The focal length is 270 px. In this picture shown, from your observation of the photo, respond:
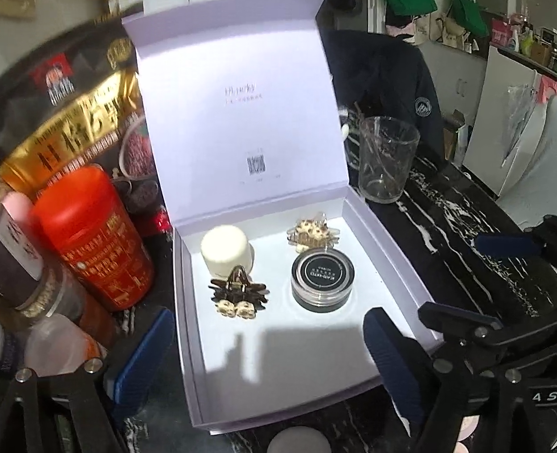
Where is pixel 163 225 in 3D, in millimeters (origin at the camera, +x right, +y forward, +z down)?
(-169, 378, -2)

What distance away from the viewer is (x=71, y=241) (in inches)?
7.76

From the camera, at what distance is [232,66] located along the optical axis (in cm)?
27.2

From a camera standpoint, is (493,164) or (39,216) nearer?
(39,216)

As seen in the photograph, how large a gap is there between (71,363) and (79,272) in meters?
0.114

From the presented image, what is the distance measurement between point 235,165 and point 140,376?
0.839 feet

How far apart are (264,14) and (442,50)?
245.8 centimetres

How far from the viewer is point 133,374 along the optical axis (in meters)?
0.072

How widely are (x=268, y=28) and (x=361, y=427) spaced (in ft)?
1.429

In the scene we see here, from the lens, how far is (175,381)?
227 millimetres

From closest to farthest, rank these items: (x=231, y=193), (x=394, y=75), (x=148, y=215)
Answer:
1. (x=231, y=193)
2. (x=148, y=215)
3. (x=394, y=75)

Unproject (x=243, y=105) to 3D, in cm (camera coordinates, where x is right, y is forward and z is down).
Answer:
(-3.9, 28.6, -13.7)

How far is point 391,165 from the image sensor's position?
13.72 inches

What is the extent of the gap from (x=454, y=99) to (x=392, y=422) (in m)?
2.542

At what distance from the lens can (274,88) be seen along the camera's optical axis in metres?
0.288

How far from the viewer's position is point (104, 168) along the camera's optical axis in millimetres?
270

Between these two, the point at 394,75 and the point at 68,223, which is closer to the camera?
the point at 68,223

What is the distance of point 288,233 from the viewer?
12.76 inches

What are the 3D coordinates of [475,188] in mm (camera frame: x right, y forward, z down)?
(375, 419, -74)

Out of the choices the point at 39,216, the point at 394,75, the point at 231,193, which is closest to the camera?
the point at 39,216

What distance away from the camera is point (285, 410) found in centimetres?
16.7

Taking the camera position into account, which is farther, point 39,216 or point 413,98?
point 413,98

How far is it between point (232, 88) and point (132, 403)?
0.302 metres
